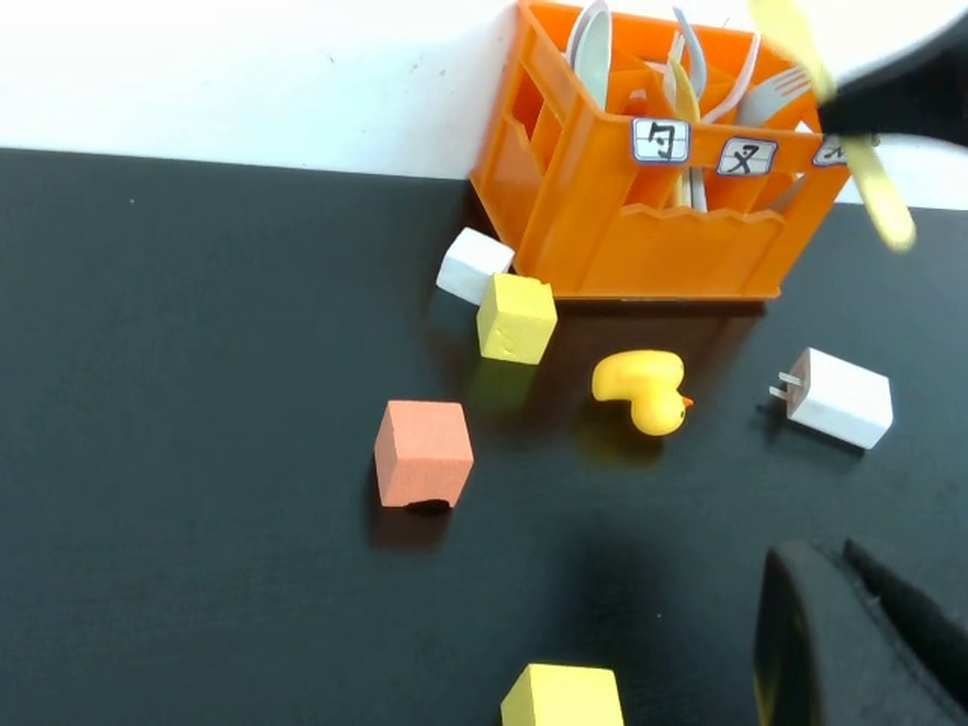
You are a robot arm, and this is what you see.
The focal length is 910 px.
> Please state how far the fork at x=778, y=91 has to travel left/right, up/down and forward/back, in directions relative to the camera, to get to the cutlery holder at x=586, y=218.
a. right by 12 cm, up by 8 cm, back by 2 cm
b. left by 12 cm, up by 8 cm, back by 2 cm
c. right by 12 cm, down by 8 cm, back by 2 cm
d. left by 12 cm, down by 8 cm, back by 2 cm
d
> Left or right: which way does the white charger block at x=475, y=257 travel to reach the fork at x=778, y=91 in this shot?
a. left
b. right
b
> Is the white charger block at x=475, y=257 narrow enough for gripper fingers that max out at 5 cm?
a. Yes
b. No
a
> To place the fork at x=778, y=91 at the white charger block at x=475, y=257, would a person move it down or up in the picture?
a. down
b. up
a
